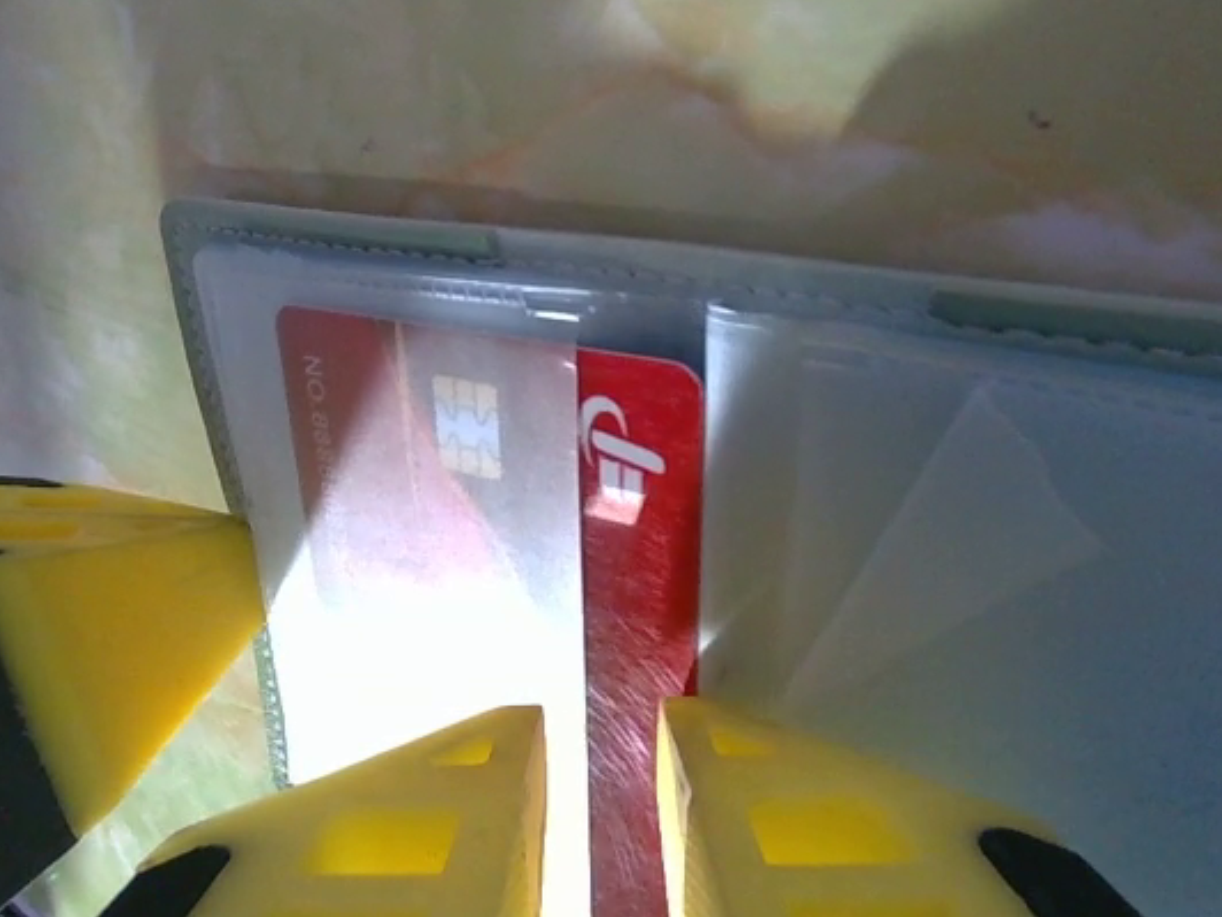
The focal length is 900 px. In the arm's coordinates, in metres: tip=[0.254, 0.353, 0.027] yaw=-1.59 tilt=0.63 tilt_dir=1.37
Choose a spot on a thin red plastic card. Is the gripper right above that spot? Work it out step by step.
Thin red plastic card: pixel (637, 509)
Where the gripper would land: (645, 702)
Gap right in the image ≈ 0.001 m
Gap up in the image ≈ 0.024 m
Image right, in the arm's axes = (cos(yaw), sin(yaw)) = (cos(-1.59), sin(-1.59)) = (-0.019, -1.000)
Image up, in the arm's axes = (-sin(yaw), cos(yaw)) = (1.000, -0.019)
Move = gap right × image right + gap up × image up = 0.001 × (-0.019, -1.000) + 0.024 × (1.000, -0.019) = (0.024, -0.001) m
Target = tip + move = (0.254, 0.353) + (0.024, -0.001) = (0.278, 0.352) m
Length of the move = √(0.024² + (-0.001)²) = 0.024 m
Lined up (within 0.02 m)? 0.024 ≥ 0.02, so no
